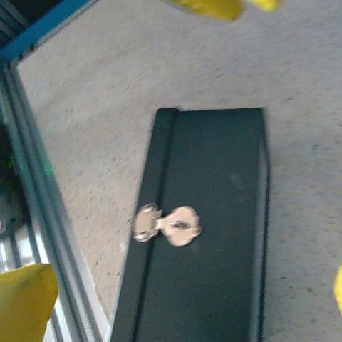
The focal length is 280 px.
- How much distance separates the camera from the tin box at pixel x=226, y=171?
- 17 cm
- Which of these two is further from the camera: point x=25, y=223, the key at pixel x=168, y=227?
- Point x=25, y=223
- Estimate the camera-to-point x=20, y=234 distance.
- 38 cm
